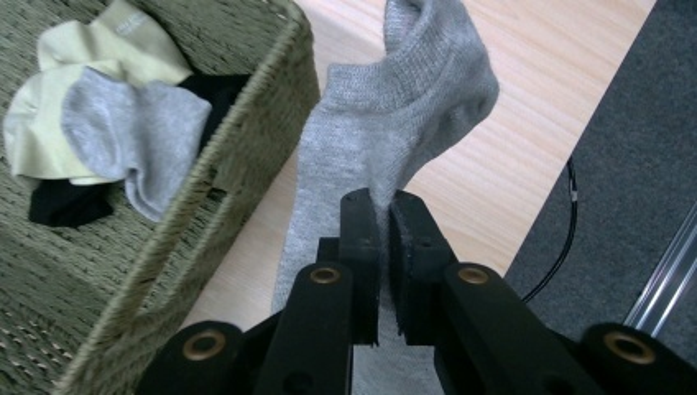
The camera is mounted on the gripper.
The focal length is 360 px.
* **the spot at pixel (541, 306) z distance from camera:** 94.0 centimetres.
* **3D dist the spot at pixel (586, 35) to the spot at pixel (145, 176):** 33.2 centimetres.
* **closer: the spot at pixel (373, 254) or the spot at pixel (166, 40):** The spot at pixel (373, 254).
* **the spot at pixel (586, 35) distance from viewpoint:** 27.7 centimetres.
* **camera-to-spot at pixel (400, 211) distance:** 9.4 centimetres.
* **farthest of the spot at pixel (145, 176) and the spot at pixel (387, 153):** The spot at pixel (145, 176).
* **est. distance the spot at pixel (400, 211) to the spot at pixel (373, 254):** 2.0 centimetres.
